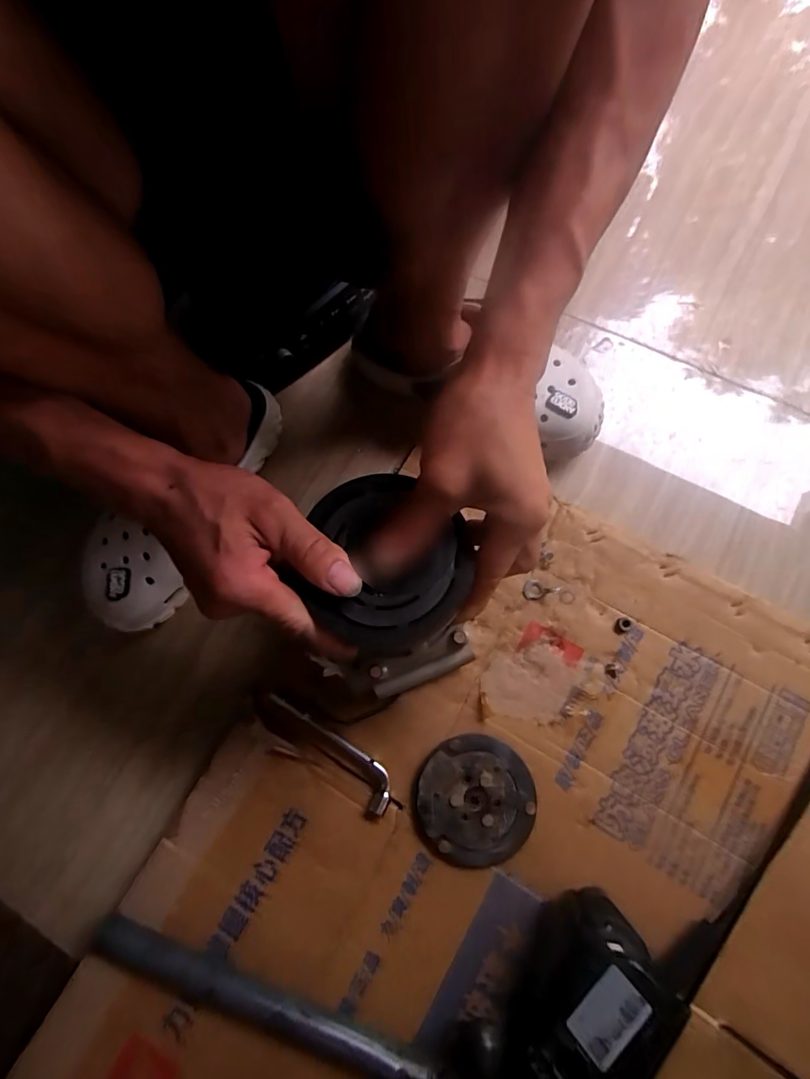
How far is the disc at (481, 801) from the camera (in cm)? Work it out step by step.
Endpoints: (473, 733), (473, 870)
Real span ≈ 11.7 cm
Span in pixels = 870 − 733 = 137 px
Focal length ≈ 470 px
Distance = focal length × real span ÷ span in pixels = 470 × 11.7 ÷ 137 = 40.1 cm
